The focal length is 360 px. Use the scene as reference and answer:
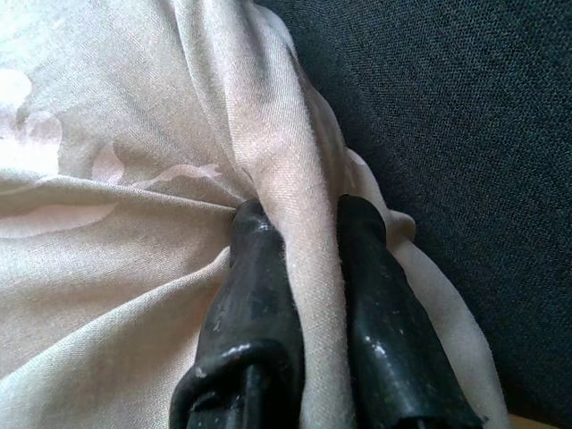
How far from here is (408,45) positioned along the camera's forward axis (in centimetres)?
13.2

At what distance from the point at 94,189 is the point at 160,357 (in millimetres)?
46

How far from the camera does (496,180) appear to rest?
12.6cm

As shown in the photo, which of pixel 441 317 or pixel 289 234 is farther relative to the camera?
pixel 441 317

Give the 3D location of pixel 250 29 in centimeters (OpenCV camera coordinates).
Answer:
(-0.8, -4.3, 8.7)

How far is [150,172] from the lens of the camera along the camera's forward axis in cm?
9.4

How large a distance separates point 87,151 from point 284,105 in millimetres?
58

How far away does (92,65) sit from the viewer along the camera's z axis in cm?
10.2

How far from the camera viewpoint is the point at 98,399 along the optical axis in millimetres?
73

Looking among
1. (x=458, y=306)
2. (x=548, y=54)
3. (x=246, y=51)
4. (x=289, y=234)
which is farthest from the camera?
(x=458, y=306)

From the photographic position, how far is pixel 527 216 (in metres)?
0.123

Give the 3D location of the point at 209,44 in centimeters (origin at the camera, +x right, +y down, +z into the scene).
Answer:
(-1.9, -4.1, 8.9)

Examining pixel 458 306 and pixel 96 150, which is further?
pixel 458 306

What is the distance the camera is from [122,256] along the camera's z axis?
0.088 meters

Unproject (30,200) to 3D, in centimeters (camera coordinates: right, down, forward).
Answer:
(-6.6, -0.2, 9.2)

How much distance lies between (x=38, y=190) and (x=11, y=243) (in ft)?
0.050

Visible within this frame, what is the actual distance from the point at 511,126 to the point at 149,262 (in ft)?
0.391

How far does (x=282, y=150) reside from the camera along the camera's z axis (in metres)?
0.069

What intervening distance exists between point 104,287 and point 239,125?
2.00 inches

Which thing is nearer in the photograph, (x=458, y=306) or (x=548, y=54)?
(x=548, y=54)

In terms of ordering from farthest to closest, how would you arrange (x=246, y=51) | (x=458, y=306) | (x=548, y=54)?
(x=458, y=306) → (x=548, y=54) → (x=246, y=51)

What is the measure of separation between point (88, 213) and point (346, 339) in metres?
0.072

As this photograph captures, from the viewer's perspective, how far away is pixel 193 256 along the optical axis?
0.298 ft
